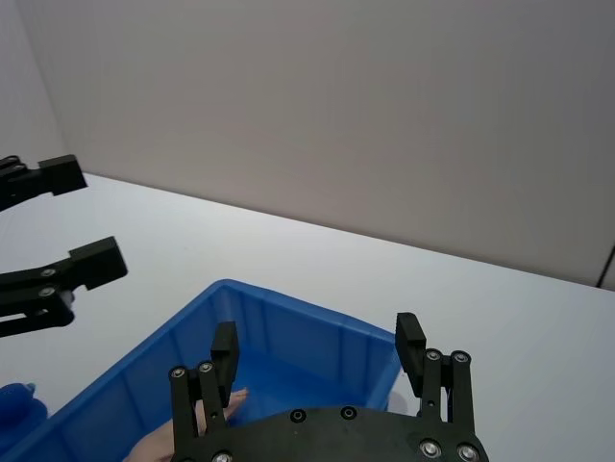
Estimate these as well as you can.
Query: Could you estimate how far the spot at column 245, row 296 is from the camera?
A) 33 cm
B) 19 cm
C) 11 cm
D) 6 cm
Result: A
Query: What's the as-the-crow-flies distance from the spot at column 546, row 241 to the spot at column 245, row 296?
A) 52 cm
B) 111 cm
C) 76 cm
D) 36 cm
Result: D
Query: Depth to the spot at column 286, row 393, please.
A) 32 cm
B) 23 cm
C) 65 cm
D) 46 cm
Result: A
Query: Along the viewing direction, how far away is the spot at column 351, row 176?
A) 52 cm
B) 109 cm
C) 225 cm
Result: A
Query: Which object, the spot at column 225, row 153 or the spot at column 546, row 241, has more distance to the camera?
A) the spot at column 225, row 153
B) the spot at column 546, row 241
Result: A
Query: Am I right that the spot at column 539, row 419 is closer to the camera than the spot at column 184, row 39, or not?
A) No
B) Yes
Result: B
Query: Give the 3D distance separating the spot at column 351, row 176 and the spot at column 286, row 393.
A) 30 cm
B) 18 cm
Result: A
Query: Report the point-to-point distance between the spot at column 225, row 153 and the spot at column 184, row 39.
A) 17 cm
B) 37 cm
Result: A
